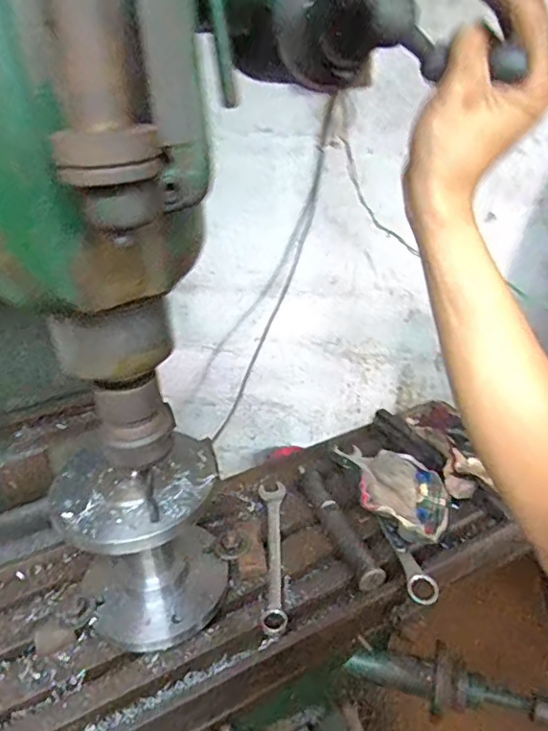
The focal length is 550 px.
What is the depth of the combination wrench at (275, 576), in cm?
66.9
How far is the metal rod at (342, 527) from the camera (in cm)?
67.4
